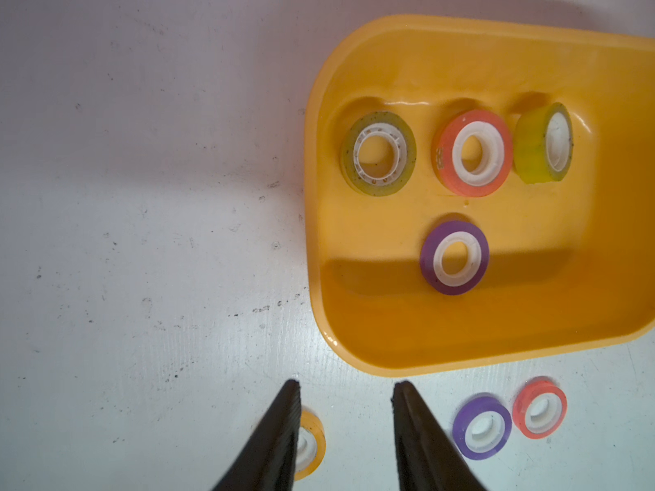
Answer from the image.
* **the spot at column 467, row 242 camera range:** 20.1 centimetres.
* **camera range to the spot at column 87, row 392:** 19.5 centimetres.
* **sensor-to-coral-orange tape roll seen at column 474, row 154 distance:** 19.1 centimetres.
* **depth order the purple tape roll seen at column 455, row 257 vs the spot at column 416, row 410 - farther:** The purple tape roll seen at column 455, row 257.
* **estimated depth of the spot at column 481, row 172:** 18.8 centimetres.
